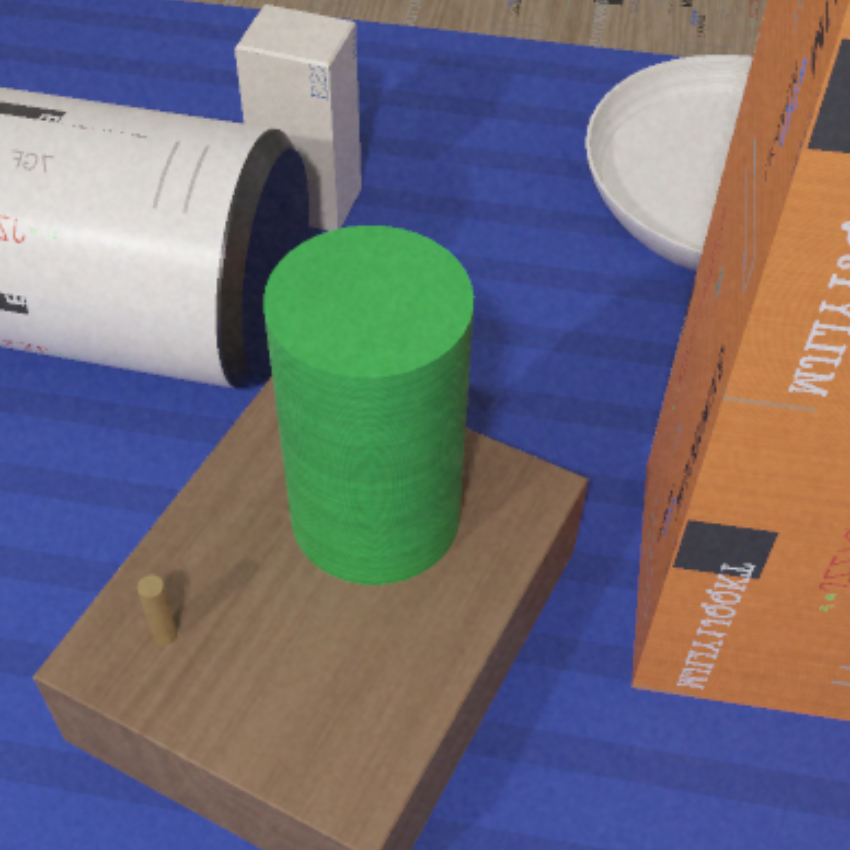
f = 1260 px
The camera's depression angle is 52°.
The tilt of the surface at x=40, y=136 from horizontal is 5°.
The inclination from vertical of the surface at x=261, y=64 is 1°.
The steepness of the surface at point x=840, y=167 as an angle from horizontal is 90°.
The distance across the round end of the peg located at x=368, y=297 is 4 cm.
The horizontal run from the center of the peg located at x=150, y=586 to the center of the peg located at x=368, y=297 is 5 cm.
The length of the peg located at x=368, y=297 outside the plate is 7 cm.
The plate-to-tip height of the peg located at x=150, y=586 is 2 cm.
